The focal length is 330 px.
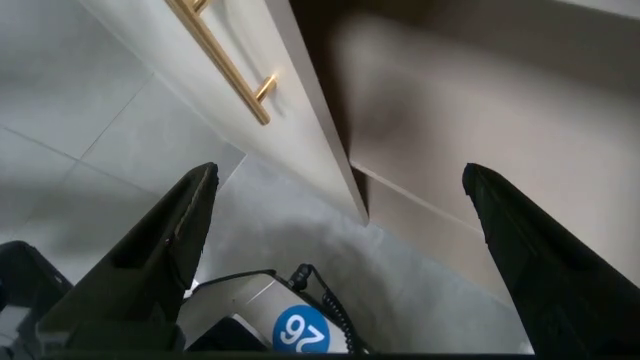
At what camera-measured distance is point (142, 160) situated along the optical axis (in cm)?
69.1

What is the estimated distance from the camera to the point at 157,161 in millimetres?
723

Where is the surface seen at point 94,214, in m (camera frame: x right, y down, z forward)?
(-0.458, 0.074, 0.670)

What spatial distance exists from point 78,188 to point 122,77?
0.740ft

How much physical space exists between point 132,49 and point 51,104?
0.15m

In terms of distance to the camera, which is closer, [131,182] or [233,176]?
[131,182]

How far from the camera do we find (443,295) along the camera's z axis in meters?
0.74

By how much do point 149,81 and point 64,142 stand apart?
177 mm

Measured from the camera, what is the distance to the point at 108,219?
702mm

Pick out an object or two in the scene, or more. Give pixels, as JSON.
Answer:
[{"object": "handle", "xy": [225, 60]}]

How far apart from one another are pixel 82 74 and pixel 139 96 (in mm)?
102

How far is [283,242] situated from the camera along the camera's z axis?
86.8cm

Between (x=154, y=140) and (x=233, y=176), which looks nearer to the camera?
(x=154, y=140)

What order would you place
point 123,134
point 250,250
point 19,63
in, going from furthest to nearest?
point 250,250 > point 123,134 > point 19,63

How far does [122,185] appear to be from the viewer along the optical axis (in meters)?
0.68

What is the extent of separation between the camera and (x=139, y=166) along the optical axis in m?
0.69

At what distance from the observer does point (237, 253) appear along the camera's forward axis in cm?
89.0

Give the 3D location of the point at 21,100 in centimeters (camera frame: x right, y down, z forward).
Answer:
(-43.1, -11.4, 47.6)
